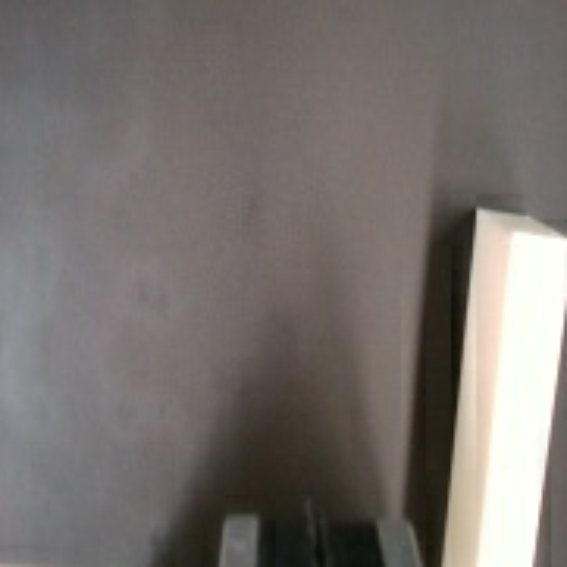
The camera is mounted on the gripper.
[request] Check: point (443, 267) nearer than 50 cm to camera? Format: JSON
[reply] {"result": true}
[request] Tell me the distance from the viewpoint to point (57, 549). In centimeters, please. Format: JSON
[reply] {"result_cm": 20.5}
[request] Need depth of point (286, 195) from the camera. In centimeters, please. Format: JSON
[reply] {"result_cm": 18.9}
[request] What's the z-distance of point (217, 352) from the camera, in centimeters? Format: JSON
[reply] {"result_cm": 19.6}
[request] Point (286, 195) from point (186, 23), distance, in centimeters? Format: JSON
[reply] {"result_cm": 5.1}
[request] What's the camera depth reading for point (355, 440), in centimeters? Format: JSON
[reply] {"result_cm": 20.2}
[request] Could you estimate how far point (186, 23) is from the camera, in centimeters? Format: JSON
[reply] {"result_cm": 18.0}
